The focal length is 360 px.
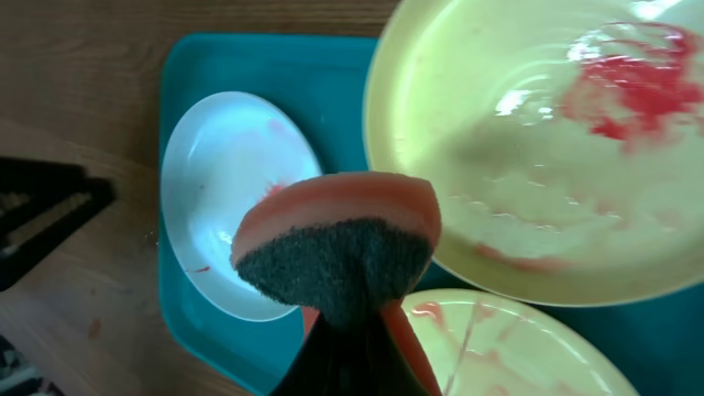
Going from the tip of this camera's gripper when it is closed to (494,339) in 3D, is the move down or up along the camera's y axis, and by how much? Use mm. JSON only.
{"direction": "down", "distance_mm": 52}

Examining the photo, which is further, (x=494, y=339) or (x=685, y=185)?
(x=494, y=339)

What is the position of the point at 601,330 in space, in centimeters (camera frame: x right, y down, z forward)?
(13.8, 7.3, 19.3)

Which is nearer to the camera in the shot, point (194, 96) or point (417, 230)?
point (417, 230)

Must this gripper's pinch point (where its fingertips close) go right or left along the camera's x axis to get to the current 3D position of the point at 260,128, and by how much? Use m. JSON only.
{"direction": "left", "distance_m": 0.070}

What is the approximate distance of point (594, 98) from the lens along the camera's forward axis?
0.168 m

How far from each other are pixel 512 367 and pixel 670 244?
10.7 centimetres

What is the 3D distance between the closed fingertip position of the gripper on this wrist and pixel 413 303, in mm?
151

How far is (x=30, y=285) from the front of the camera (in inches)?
23.10

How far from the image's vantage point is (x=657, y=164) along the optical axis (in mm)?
162

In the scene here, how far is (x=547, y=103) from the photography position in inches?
7.07

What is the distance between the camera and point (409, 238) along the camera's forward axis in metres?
0.085

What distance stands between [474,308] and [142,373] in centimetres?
44.1

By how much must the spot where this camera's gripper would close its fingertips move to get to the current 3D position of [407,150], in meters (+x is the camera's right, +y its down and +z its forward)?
(0.036, -0.063, 0.126)

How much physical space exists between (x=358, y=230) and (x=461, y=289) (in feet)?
0.517

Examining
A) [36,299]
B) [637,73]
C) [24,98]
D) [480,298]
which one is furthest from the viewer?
[36,299]

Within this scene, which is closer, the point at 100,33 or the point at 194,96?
the point at 194,96

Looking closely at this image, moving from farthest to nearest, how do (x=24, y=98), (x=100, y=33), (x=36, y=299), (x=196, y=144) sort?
(x=36, y=299)
(x=24, y=98)
(x=100, y=33)
(x=196, y=144)

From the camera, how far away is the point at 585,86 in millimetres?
169

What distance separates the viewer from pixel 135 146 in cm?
38.3

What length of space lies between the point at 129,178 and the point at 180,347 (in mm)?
198

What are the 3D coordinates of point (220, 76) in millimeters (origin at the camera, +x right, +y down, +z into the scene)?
(-110, -103, 304)

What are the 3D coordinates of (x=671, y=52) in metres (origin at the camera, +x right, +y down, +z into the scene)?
(0.137, -0.061, 0.151)

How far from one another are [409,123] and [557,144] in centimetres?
8.0

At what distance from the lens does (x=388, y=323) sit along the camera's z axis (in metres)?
0.081

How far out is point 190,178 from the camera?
13.13 inches

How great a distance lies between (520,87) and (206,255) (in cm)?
29.7
